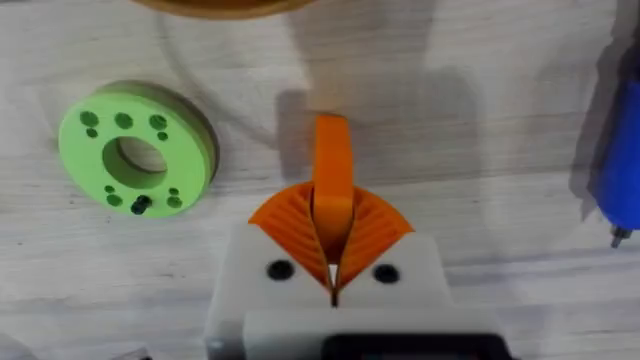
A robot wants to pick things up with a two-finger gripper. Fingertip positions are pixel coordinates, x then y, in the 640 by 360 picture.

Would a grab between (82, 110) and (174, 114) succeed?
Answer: No

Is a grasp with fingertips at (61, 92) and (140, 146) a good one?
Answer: Yes

